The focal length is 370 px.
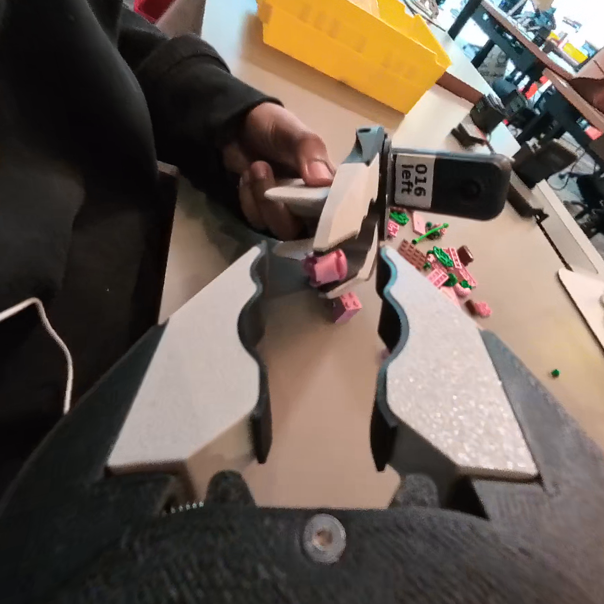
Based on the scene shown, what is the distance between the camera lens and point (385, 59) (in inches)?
21.17

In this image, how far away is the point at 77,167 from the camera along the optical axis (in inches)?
7.69

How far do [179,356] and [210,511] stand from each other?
0.038m

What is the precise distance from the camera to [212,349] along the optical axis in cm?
8.8

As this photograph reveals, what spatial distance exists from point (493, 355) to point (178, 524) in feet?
0.226

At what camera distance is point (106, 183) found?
0.738ft

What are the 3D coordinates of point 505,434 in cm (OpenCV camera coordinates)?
(3.7, 2.4, 6.7)

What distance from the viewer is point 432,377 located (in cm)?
7.8

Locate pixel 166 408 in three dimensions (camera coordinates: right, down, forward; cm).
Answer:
(-2.6, 2.0, 7.5)

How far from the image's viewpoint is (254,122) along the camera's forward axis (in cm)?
24.9

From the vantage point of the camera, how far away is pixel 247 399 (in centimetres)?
7.6

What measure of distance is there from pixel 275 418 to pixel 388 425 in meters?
0.167

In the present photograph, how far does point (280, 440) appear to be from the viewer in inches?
8.81

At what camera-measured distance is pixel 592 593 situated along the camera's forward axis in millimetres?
48

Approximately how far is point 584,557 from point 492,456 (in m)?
0.017

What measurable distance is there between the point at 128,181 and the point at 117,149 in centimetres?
2.6

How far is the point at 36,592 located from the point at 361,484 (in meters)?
0.204

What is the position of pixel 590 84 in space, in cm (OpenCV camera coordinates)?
(160.5, -120.9, 190.6)
